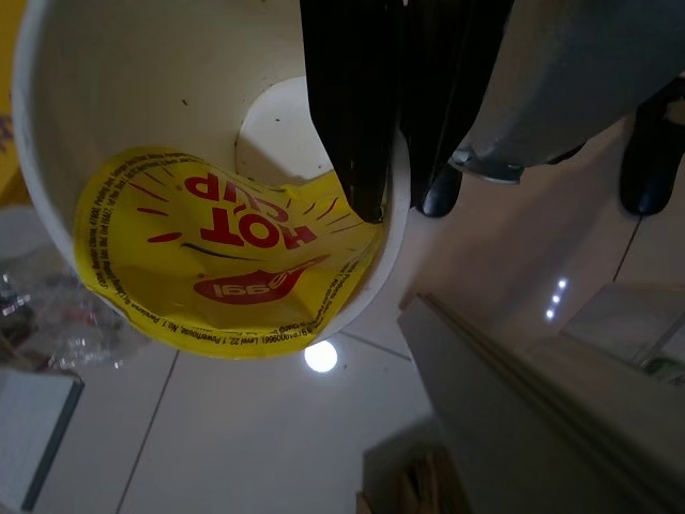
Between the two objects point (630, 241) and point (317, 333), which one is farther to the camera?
point (630, 241)

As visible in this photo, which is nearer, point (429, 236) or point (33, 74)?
point (33, 74)

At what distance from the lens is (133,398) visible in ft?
2.26

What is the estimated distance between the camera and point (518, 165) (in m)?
0.33

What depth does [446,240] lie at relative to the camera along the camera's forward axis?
0.68m

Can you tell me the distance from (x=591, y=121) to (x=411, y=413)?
554mm

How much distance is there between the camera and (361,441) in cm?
68.6

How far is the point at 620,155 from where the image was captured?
653mm

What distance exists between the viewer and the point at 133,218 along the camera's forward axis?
11.1cm

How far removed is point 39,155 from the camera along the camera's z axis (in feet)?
0.33

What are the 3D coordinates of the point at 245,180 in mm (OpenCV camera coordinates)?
(-37, -33, 164)

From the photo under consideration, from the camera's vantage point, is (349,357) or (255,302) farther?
(349,357)

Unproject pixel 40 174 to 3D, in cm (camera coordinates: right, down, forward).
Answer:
(-7.2, -2.2, 10.0)

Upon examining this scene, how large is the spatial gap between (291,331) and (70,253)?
0.06m

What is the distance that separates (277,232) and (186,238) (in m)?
0.04

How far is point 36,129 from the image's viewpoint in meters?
0.10

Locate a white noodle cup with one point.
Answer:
(161,106)

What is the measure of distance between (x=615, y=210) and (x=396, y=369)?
1.413ft
